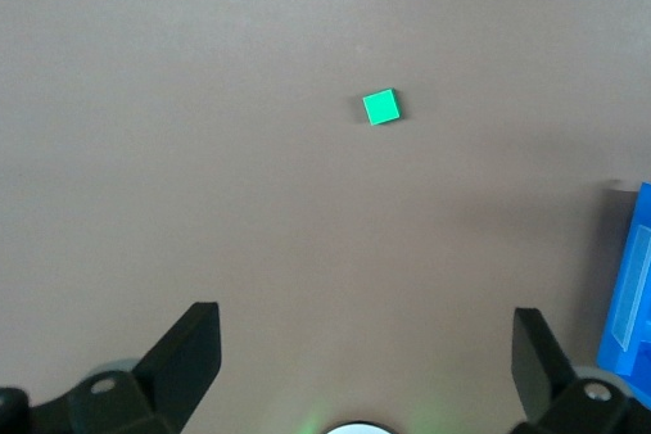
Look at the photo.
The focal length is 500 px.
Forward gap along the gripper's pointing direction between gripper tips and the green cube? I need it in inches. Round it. I'd say 17 in.
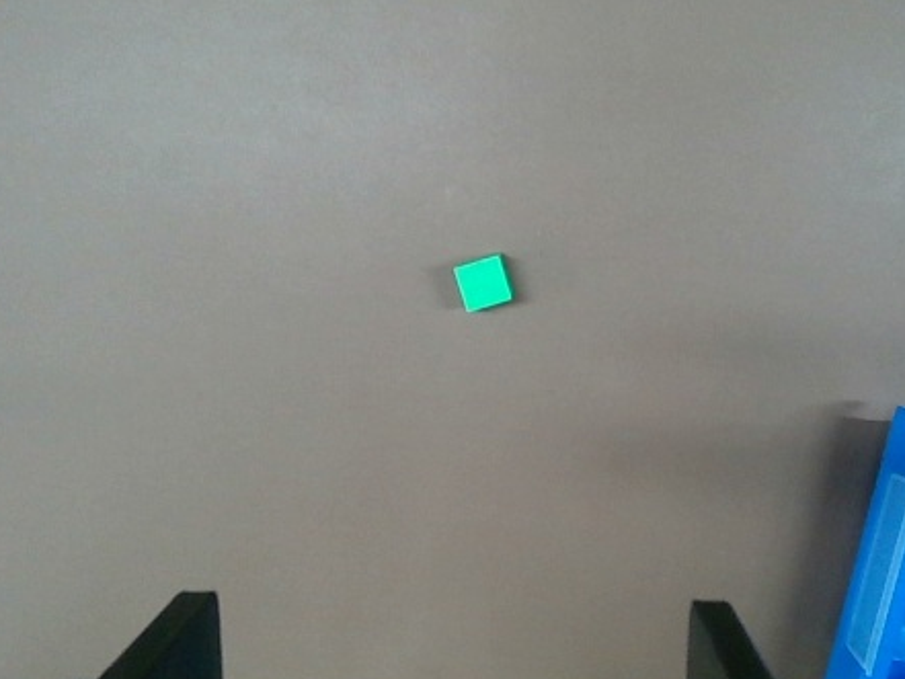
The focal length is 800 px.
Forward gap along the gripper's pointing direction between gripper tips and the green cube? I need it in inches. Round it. I'd say 17 in.
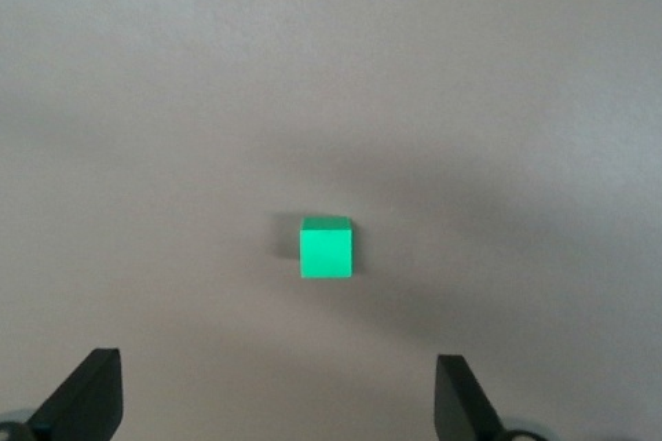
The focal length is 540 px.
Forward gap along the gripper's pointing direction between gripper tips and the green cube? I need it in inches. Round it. I'd say 8 in.
